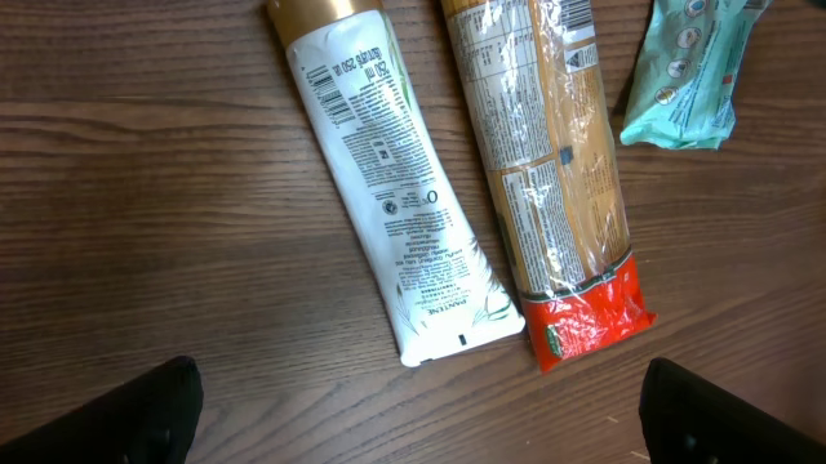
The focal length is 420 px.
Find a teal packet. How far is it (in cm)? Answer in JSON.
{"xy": [680, 110], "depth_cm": 26.1}
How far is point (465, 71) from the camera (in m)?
0.22
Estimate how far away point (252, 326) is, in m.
0.23
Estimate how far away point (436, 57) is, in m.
0.23
